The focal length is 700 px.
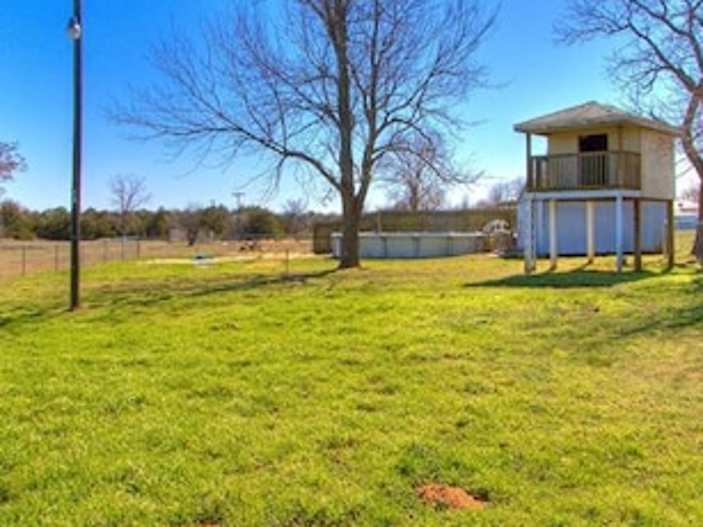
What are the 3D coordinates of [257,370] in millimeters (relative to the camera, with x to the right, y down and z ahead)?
(-917, 995, 6755)

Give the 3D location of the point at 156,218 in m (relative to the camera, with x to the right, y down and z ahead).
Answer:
(-15.47, -3.60, 53.98)

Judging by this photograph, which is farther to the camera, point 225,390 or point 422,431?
point 225,390

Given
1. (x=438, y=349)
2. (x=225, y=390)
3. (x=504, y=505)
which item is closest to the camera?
(x=504, y=505)

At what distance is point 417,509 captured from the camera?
146 inches

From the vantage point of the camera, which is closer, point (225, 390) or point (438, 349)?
point (225, 390)

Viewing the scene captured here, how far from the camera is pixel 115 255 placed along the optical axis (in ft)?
96.1

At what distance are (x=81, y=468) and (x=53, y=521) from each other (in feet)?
2.36

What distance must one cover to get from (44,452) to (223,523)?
1.58m

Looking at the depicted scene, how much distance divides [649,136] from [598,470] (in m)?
19.8

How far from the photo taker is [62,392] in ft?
19.3

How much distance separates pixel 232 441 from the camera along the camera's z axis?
471 cm

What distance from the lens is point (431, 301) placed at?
11254mm

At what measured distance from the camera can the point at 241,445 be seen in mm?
4629

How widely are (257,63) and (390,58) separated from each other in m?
3.74

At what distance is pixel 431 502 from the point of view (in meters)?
3.81

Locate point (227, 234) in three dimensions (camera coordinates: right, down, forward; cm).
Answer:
(-841, -201, 4644)

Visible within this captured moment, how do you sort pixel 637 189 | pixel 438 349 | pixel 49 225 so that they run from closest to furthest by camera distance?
1. pixel 438 349
2. pixel 637 189
3. pixel 49 225

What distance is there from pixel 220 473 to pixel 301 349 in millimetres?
3572

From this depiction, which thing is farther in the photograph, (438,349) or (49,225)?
(49,225)

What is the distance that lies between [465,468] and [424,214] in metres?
29.6

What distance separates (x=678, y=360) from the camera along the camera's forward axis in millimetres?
7282

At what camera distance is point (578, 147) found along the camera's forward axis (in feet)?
73.2
